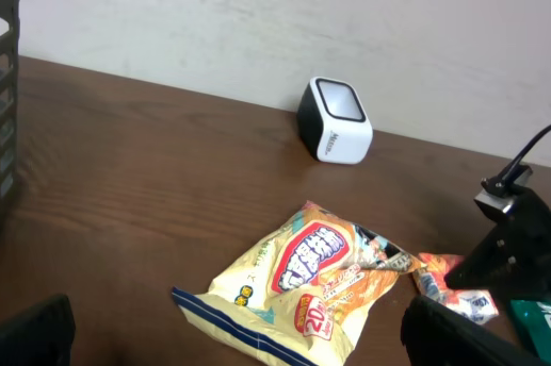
* **the snack bag @ (284,306) depth (from camera):** 25.3 centimetres
* **hand lateral shift for the snack bag @ (284,306):** right 3.6 centimetres
